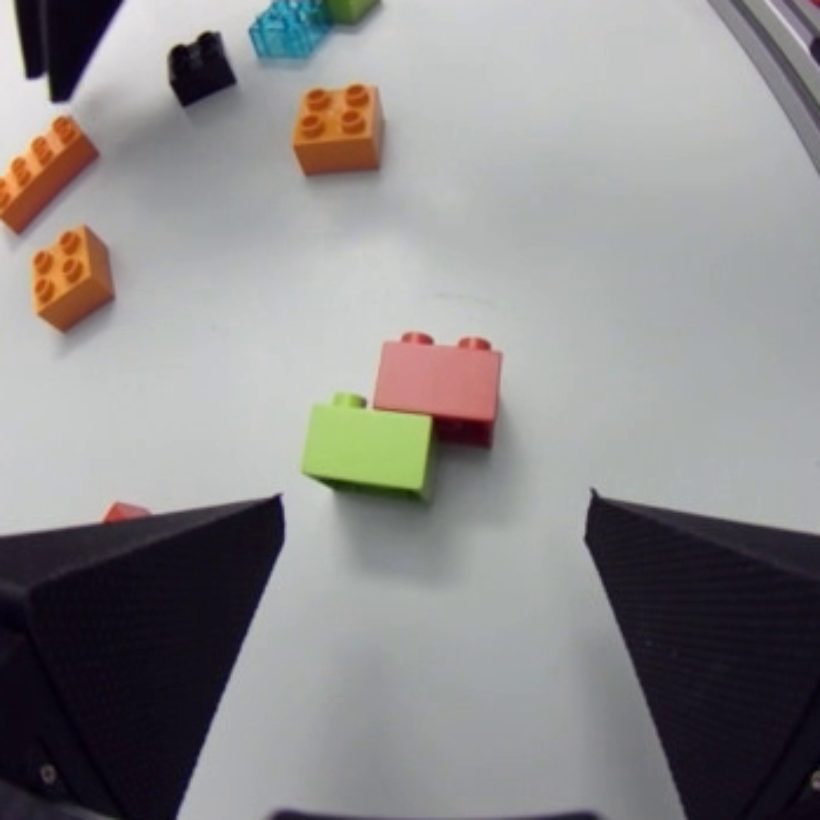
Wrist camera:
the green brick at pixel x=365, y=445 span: 31 mm
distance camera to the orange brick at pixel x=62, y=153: 207 mm
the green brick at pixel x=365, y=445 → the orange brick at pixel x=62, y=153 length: 228 mm
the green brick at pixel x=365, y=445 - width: 20 mm
